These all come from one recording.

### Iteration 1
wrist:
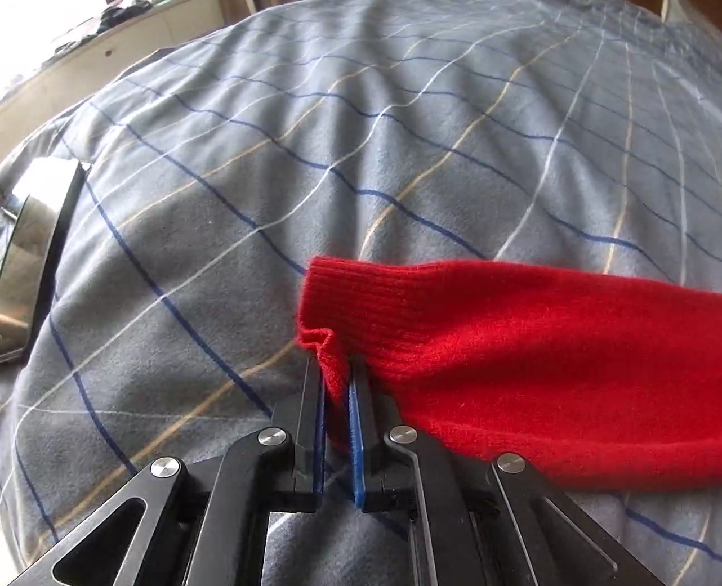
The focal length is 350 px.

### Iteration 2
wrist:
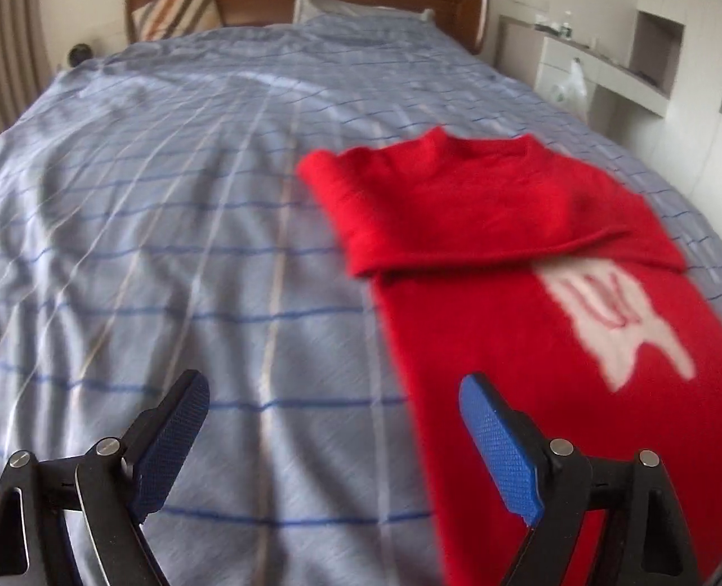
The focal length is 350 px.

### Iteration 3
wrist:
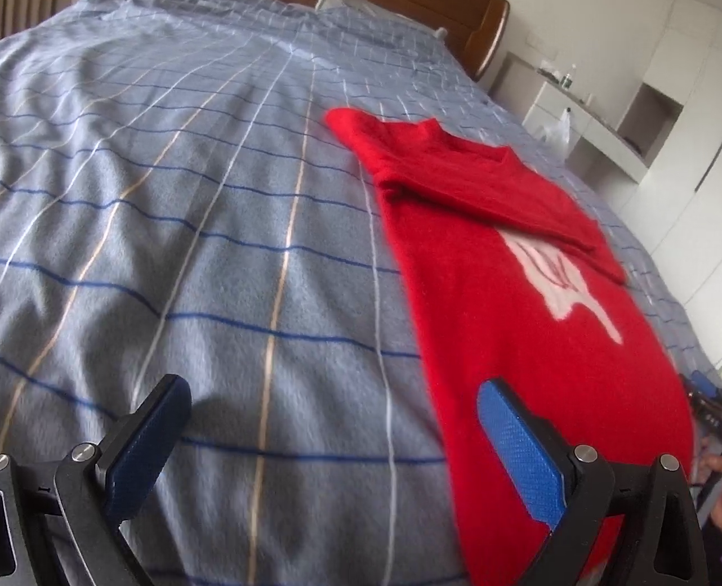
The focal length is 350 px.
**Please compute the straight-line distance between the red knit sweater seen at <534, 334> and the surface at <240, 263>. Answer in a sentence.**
It's about 170 millimeters.

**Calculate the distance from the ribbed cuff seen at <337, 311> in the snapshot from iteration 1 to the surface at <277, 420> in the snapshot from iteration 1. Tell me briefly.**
Close to 45 millimeters.

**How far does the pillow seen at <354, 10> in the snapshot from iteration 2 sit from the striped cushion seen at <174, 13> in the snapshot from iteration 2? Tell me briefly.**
About 806 millimeters, straight-line.

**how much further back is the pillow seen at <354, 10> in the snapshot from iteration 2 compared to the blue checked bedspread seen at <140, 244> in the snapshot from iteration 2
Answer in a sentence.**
It's 914 millimeters deeper.

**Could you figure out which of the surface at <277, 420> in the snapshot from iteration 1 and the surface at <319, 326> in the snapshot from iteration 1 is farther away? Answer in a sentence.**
The surface at <319, 326> in the snapshot from iteration 1 is further away.

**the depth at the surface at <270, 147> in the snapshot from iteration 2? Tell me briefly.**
About 319 millimeters.

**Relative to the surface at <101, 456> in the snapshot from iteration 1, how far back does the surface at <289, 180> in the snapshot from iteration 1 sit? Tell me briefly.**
74 millimeters more distance.

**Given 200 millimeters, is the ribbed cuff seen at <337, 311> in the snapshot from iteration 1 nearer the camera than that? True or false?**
True.

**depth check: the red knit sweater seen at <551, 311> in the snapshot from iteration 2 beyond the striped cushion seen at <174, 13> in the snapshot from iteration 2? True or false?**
False.

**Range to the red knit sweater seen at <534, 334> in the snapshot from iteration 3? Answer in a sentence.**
The camera is 191 millimeters from the red knit sweater seen at <534, 334> in the snapshot from iteration 3.

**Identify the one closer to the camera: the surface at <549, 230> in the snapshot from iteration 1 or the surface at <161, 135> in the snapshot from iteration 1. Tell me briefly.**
the surface at <549, 230> in the snapshot from iteration 1

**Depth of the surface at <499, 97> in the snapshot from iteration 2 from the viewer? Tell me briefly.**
Approximately 651 millimeters.

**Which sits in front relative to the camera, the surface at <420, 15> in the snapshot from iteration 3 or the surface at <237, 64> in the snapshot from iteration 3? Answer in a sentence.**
That's the surface at <237, 64> in the snapshot from iteration 3.

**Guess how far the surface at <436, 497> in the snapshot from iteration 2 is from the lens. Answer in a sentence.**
The depth is 117 millimeters.

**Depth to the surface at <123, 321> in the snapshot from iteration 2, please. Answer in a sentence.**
I'd say 158 millimeters.

